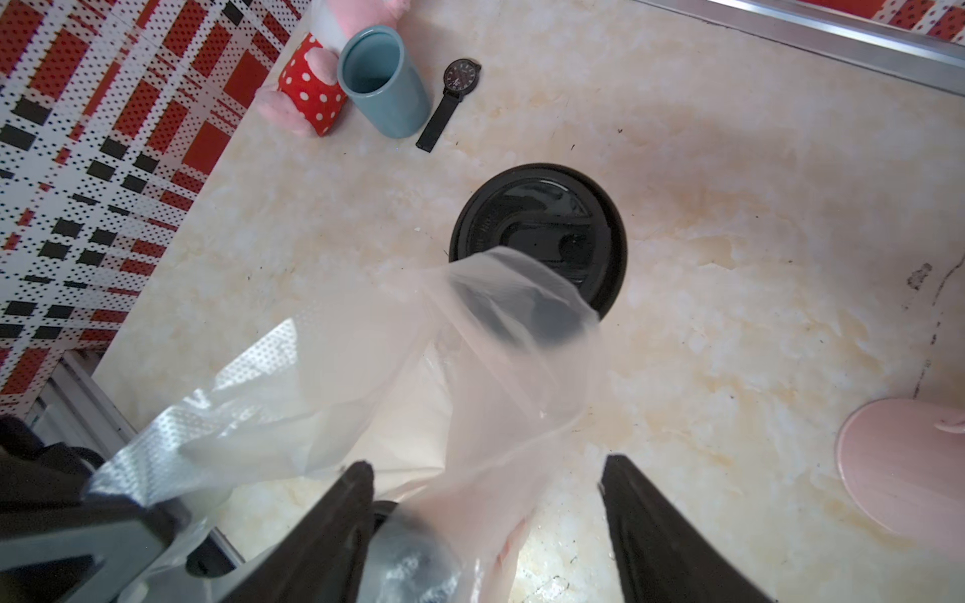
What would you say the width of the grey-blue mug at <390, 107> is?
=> ~7.1cm
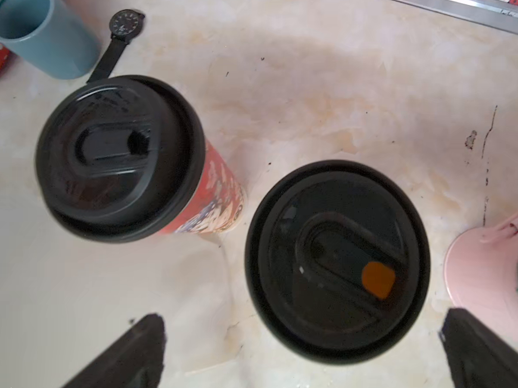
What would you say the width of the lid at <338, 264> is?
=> ~8.6cm
